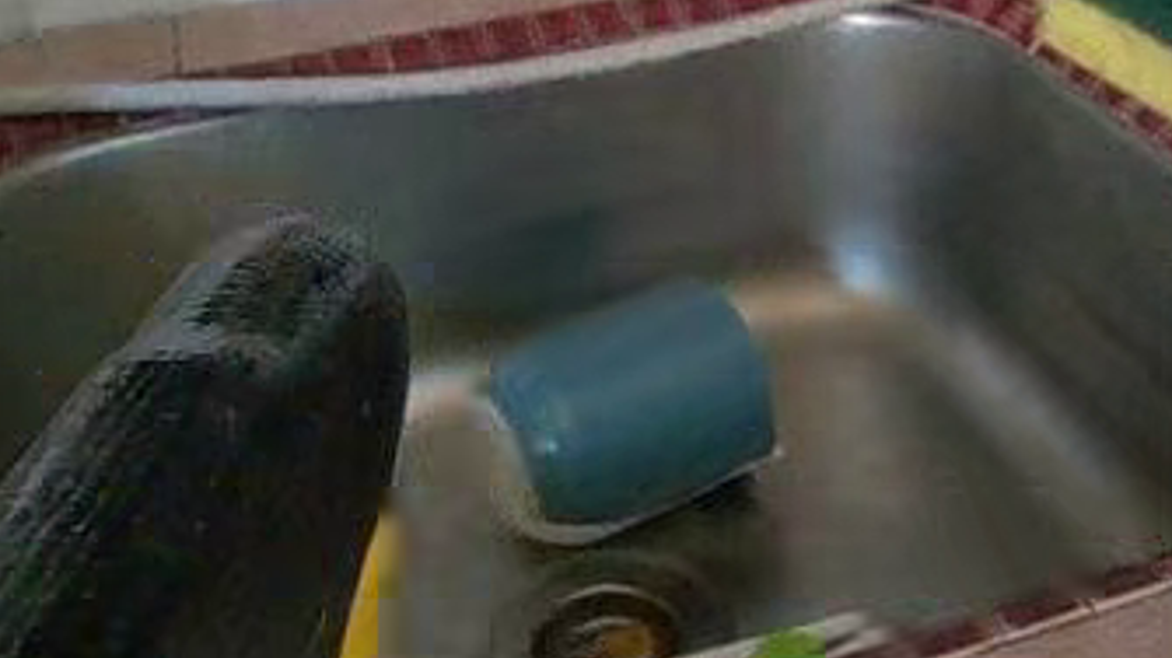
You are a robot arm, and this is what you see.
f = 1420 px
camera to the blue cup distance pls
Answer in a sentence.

The blue cup sits about 19.0 inches away.

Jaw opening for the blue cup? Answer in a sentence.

It measures about 3.6 inches.

